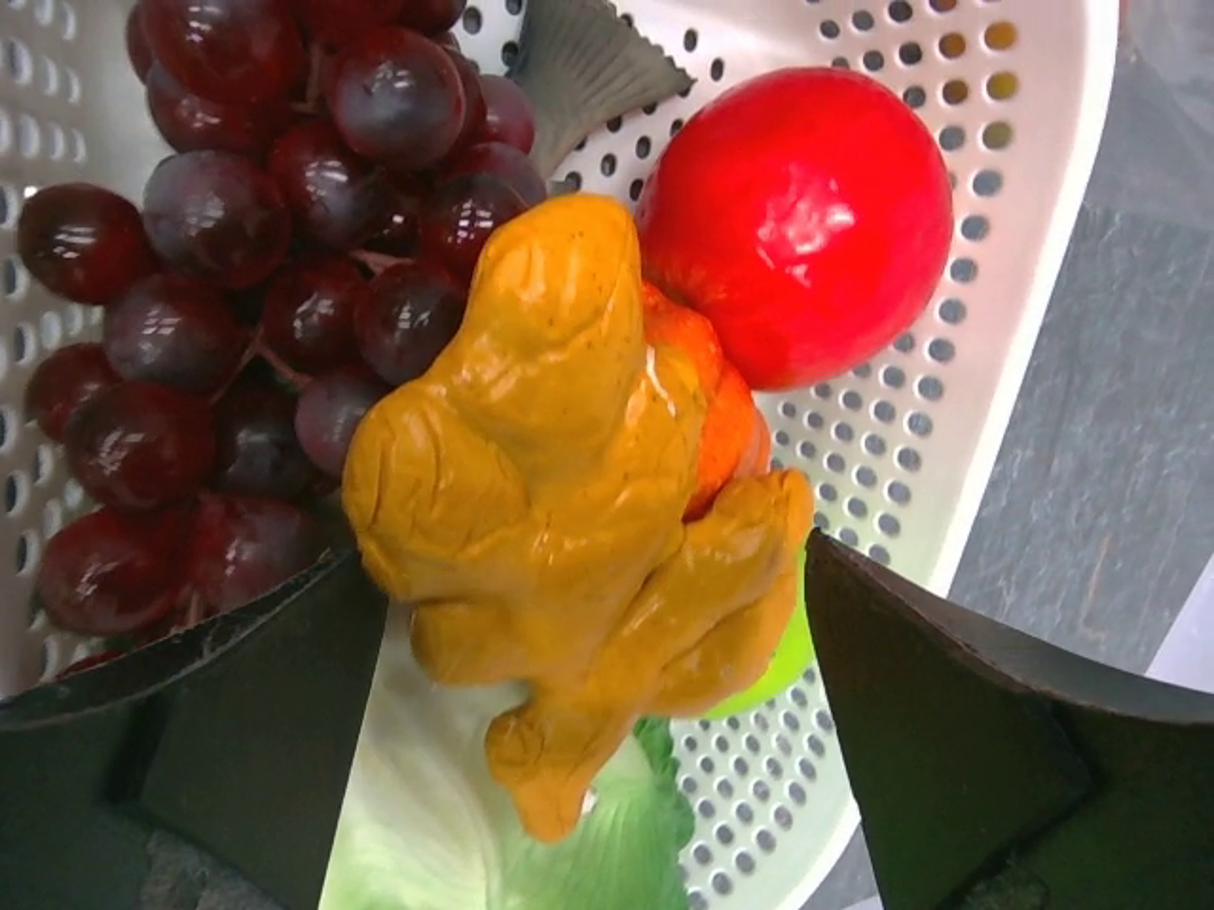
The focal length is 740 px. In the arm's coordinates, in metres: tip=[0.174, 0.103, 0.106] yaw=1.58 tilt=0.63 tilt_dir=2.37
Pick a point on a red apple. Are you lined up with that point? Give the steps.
Red apple: pixel (793, 213)
Spot straight below the gripper: (593, 560)
Offset right in the picture ≈ 0.064 m
Offset up in the picture ≈ 0.060 m
Picture right, in the arm's axes = (cos(yaw), sin(yaw)) = (cos(1.58), sin(1.58)) = (-0.009, 1.000)
Picture up, in the arm's axes = (-sin(yaw), cos(yaw)) = (-1.000, -0.009)
Move = offset right × picture right + offset up × picture up = 0.064 × (-0.009, 1.000) + 0.060 × (-1.000, -0.009) = (-0.061, 0.063) m
New position = tip + move = (0.174, 0.103) + (-0.061, 0.063) = (0.113, 0.166) m
Length of the move = √((-0.061)² + 0.063²) = 0.088 m
Lined up (within 0.02 m)? 0.088 ≥ 0.02, so no
